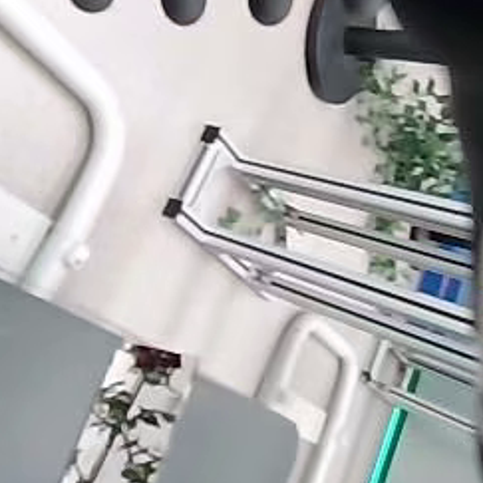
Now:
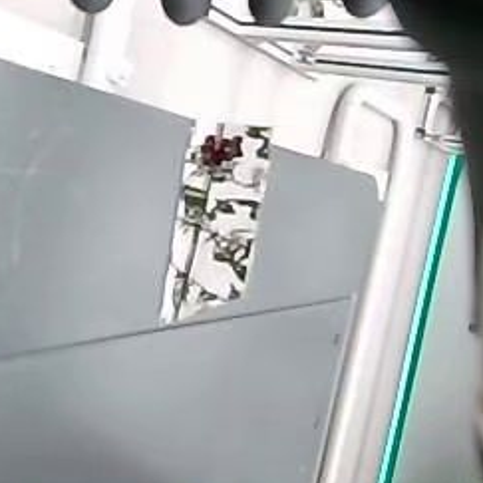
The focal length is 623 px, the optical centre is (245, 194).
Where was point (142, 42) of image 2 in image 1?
[106, 234]
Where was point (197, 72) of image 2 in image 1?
[152, 270]
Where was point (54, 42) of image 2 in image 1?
[25, 217]
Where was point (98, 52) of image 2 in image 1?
[62, 233]
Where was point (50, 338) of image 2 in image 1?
out of view
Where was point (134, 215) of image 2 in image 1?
[41, 423]
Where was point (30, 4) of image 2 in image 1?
[14, 180]
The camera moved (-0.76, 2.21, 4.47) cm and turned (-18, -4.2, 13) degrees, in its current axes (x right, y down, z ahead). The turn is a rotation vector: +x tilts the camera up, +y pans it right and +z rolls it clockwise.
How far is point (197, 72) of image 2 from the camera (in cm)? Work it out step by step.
In image 1: (152, 270)
Lens distortion: small
Without the rotation = (152, 270) rotated by (18, 4.2, -13) degrees = (195, 88)
Disparity in y = 88 - 72 = 16 px
Pixels from centre = 88 - 194 = -106 px
Depth = (focal length * move down - pixels from centre * move ahead) / disparity = (623 * 2.21 - (-106) * 4.47) / 16 = (1376.83 - (-473.82)) / 16 = 1850.65 / 16 = 115.7 cm
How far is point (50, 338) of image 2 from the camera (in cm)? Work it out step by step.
In image 1: out of view, so can't triangulate
Depth by eye: about 33.0 cm
